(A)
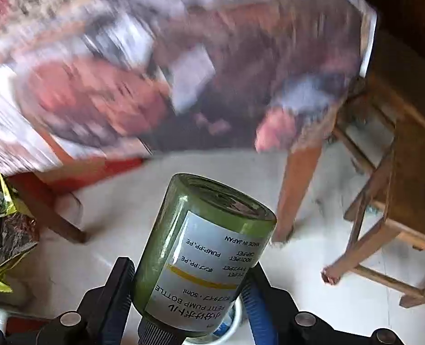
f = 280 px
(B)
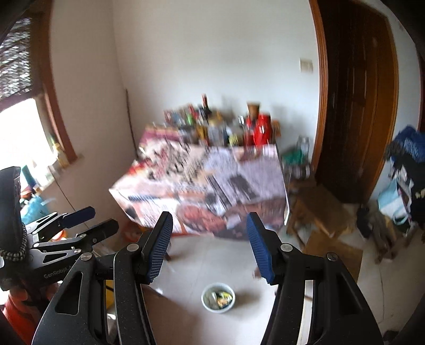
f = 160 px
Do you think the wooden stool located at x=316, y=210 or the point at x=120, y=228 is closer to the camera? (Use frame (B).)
The wooden stool located at x=316, y=210.
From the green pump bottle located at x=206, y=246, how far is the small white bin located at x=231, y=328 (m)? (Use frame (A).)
0.576 metres.
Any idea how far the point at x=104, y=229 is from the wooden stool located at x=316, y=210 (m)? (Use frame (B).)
0.965 metres.
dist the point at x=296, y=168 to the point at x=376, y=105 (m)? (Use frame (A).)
0.668 metres.
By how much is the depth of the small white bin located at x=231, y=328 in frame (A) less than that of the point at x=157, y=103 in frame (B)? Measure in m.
0.590 metres.
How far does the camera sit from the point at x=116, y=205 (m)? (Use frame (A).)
0.952 metres.
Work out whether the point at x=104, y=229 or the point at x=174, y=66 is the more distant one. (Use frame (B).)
The point at x=174, y=66.
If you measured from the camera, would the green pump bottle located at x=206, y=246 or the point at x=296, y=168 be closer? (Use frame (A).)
The green pump bottle located at x=206, y=246.
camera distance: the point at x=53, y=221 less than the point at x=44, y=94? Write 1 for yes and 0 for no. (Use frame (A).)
0
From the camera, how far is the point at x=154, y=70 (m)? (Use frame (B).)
0.997 metres.
